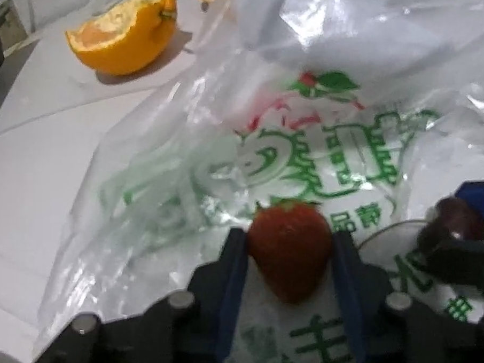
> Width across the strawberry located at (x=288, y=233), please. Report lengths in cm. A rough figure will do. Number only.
3
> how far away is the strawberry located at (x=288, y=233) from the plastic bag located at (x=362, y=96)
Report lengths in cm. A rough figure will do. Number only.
6
